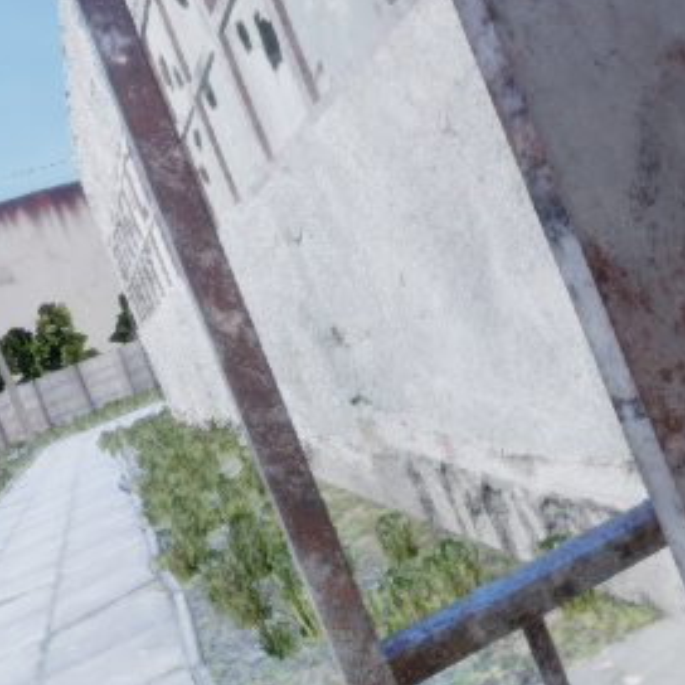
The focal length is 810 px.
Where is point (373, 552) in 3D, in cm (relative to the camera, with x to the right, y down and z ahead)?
(19, 140, 550)

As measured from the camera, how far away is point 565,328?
326cm

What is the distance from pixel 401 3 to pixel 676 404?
113 inches

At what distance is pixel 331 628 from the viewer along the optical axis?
56.2 inches

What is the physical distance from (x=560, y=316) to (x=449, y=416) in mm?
1519

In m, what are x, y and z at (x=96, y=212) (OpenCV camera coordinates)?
(-6.60, -3.48, 20.98)

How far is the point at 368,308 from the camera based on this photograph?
16.9ft

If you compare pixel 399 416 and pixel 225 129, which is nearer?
pixel 399 416

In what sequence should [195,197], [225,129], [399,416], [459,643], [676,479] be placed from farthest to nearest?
[225,129] > [399,416] > [459,643] > [195,197] > [676,479]

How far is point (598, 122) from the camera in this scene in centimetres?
107

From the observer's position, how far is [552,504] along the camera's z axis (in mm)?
3938

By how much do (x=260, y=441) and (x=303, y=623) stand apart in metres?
3.13

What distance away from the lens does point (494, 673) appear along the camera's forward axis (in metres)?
3.46

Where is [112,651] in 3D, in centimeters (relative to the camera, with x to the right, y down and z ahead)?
(-159, 210, 552)

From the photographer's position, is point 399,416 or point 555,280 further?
point 399,416

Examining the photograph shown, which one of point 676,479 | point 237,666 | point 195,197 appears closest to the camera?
point 676,479

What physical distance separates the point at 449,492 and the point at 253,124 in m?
3.05

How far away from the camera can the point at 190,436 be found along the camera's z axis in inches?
574

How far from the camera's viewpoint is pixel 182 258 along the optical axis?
4.55 ft

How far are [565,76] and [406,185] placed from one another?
2.99 m

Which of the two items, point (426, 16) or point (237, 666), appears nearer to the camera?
point (426, 16)

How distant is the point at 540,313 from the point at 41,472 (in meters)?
22.8

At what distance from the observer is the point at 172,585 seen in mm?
5993
